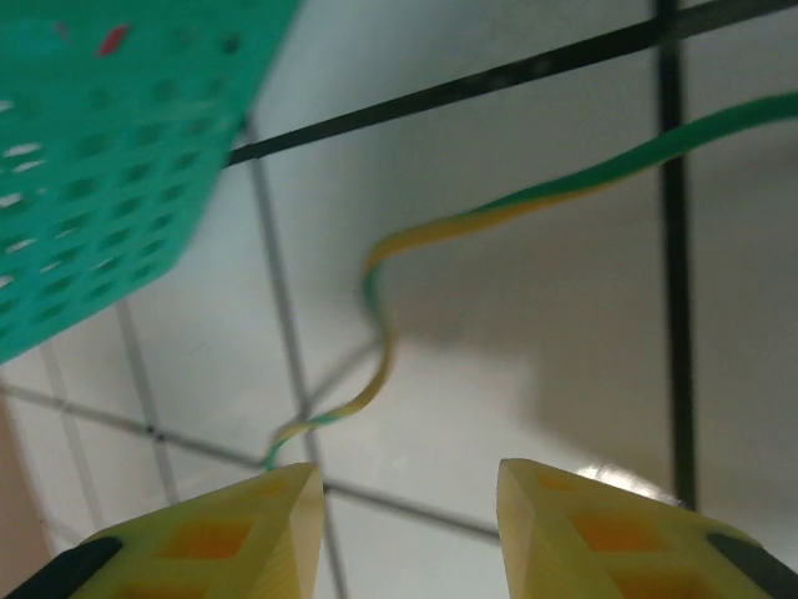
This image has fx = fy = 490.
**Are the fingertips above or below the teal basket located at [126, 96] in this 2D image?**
below

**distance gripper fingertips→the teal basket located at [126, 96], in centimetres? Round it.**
9 centimetres

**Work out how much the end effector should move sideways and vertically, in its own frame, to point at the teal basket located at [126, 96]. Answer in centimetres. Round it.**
left 5 centimetres / up 7 centimetres

